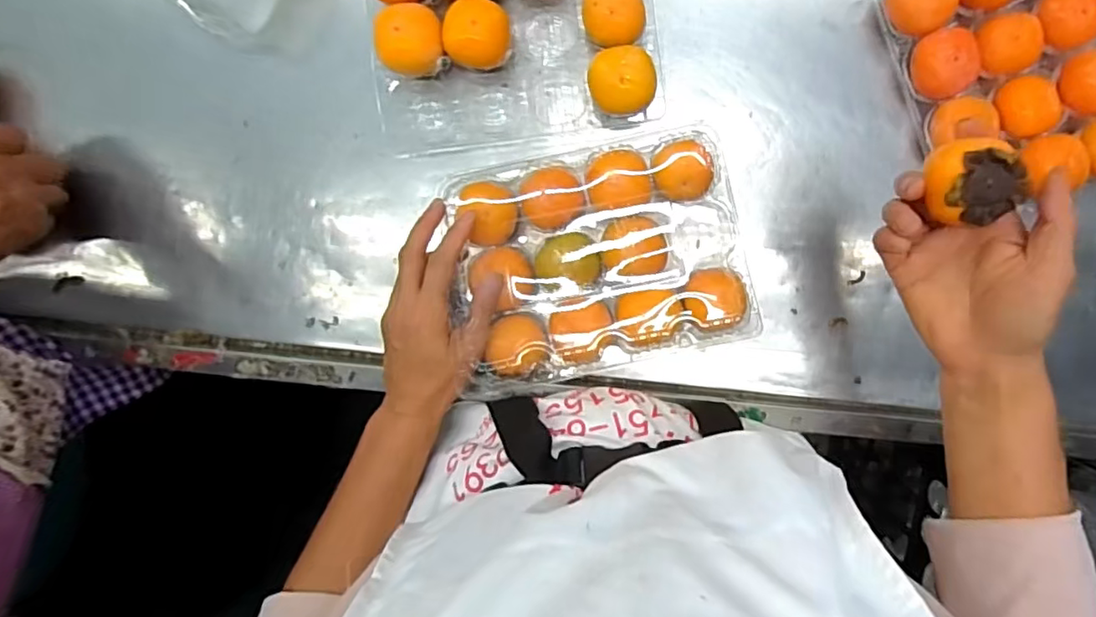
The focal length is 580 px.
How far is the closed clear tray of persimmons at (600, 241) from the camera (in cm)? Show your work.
Endpoints: (457, 293), (739, 233)
True size ≈ 21.8 cm
Size in pixels = √((739 - 457)² + (293 - 233)²) = 288 px
Depth = focal length × true size / size in pixels = 580 × 21.8 / 288 = 43.9 cm
